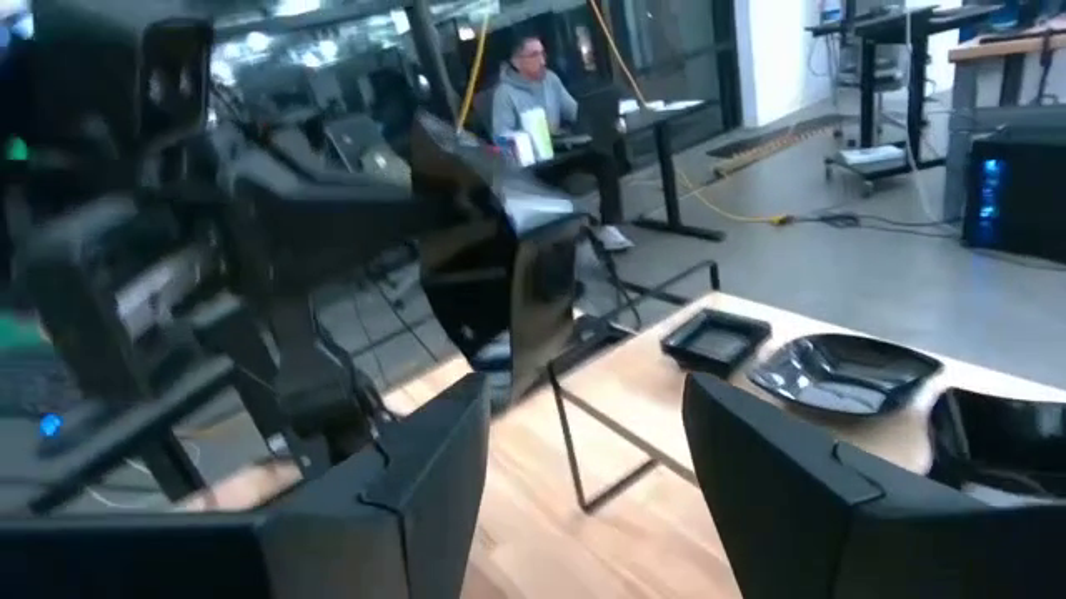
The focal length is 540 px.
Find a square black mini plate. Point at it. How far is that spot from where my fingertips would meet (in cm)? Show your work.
Where the fingertips would meet: pixel (595, 391), depth: about 10.9 cm
Square black mini plate: pixel (717, 340), depth: about 42.7 cm
Ahead = object depth - fingertip depth = 42.7 - 10.9 = 31.8 cm
Right of the fingertips: about 12.7 cm
Down from the fingertips: about 1.4 cm
Total distance = sqrt(ahead^2 + right^2 + down^2) = sqrt(31.8^2 + 12.7^2 + 1.4^2) = 34.3 cm
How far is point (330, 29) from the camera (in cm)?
351.0
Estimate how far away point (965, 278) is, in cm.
225.5
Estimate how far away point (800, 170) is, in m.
3.841
